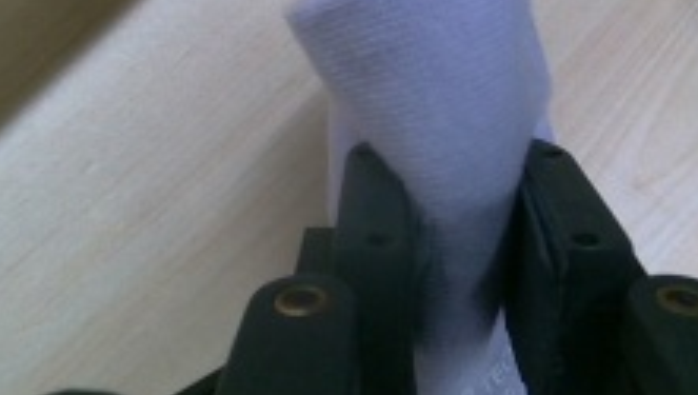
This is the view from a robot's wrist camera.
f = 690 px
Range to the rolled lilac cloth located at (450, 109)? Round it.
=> I'd estimate 0.08 meters.
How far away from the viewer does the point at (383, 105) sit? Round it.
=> I'd say 0.08 meters.
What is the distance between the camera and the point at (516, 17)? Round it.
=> Roughly 0.08 meters.
